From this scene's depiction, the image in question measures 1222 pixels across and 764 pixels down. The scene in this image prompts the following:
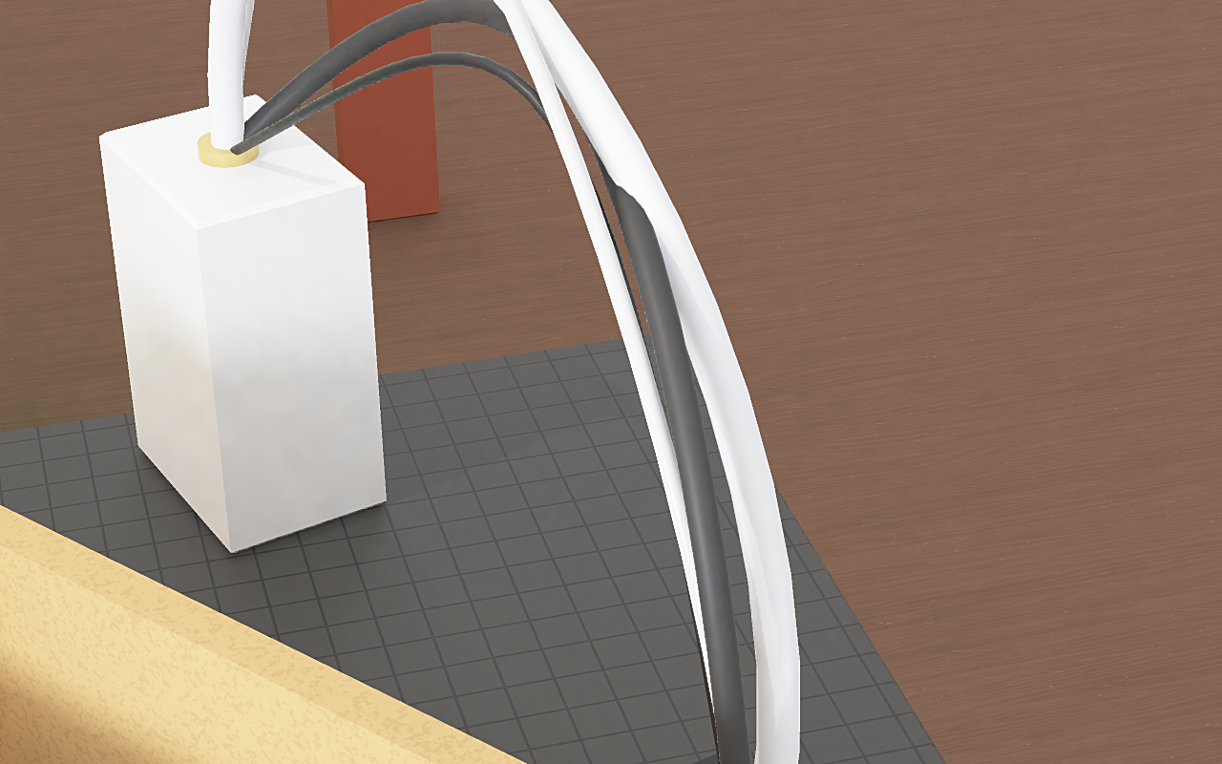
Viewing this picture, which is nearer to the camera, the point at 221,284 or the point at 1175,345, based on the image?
the point at 221,284

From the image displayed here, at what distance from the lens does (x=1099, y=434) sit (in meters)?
2.492

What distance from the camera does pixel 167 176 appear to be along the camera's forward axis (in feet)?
2.838

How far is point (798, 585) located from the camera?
883 millimetres

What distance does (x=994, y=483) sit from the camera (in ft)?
7.940

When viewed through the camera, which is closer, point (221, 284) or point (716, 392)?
point (716, 392)

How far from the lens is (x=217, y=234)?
0.841m

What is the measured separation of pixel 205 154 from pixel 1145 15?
8.727 feet

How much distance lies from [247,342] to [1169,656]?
147.0 cm

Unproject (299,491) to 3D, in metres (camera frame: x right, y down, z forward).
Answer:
(-0.109, 0.038, 0.905)

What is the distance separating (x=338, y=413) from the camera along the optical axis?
899 millimetres

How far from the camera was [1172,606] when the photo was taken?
88.56 inches

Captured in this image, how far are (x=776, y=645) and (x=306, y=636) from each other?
24.3 centimetres

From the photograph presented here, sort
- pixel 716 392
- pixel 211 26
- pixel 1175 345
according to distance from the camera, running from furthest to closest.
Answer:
pixel 1175 345
pixel 211 26
pixel 716 392

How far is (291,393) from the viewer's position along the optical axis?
2.903 ft

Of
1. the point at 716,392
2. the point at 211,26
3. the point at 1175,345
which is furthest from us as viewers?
the point at 1175,345

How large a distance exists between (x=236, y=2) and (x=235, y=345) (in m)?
0.115

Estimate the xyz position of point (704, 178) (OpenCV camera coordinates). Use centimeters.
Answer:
(10.7, -23.4, 297.7)

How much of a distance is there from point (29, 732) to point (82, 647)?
52 millimetres

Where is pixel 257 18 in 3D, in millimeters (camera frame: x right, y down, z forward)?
(-464, -476, 3396)

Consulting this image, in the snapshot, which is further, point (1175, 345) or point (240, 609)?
point (1175, 345)

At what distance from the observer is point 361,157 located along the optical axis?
2845mm

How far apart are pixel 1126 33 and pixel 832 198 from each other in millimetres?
610
